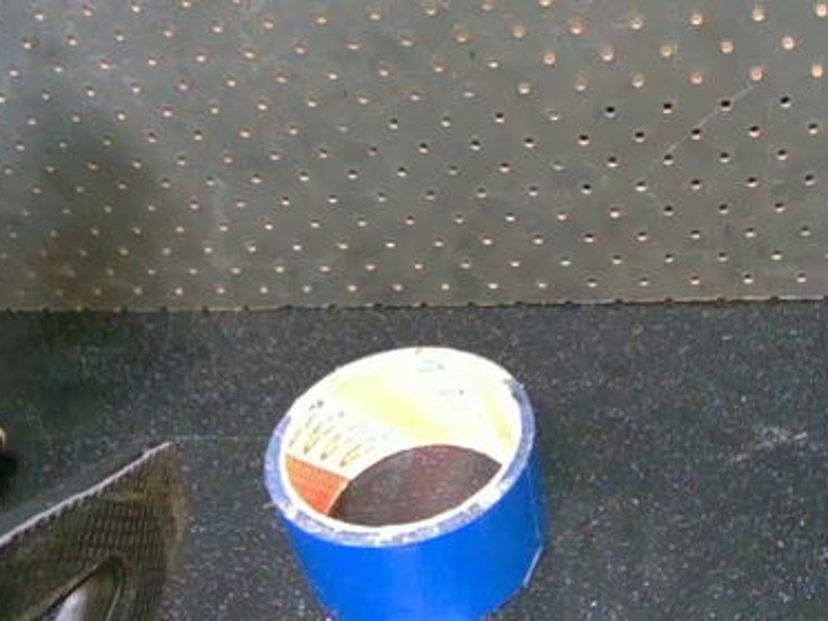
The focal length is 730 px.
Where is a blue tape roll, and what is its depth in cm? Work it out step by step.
Position in the image: (445, 566)
Edge pixels: (267, 483), (540, 483)
Size in the image = 540 - 267 = 273 px
Physical size ≈ 8.9 cm
Depth = focal length · physical size / size in the image = 730 · 8.9 / 273 = 23.8 cm
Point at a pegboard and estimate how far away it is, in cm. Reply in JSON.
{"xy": [707, 58], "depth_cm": 31.3}
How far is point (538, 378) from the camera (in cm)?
33.3
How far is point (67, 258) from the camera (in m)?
0.411
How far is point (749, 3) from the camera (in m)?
0.301
